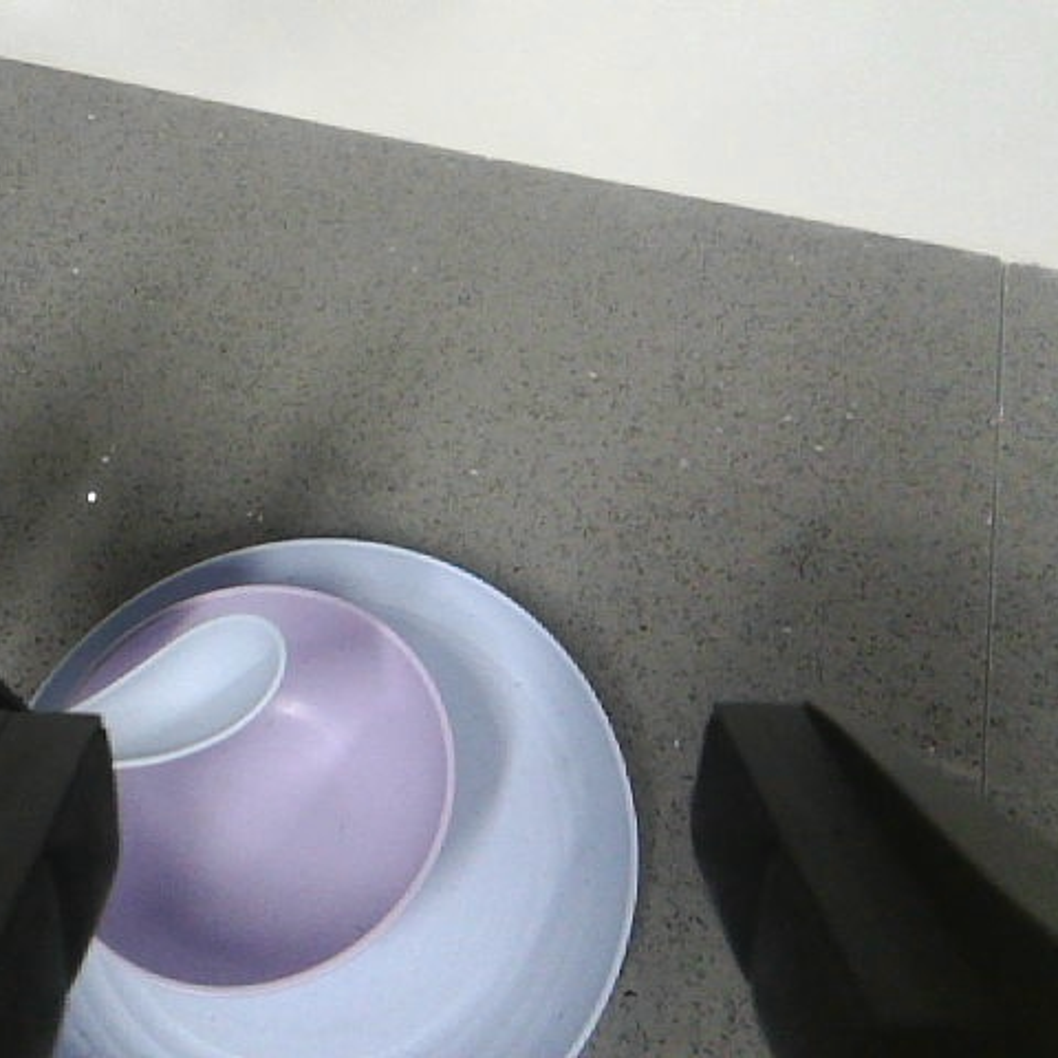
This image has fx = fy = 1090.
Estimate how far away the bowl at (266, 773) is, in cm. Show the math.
Real size ≈ 13.0 cm
Edge pixels: (244, 588), (292, 980)
Size in the image = √((292 − 244)² + (980 − 588)²) = 395 px
Distance from the camera = focal length × real size / size in the image = 1090 × 13.0 / 395 = 35.9 cm
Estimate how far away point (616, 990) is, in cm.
37.1
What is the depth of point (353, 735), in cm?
40.3
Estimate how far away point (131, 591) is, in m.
0.461
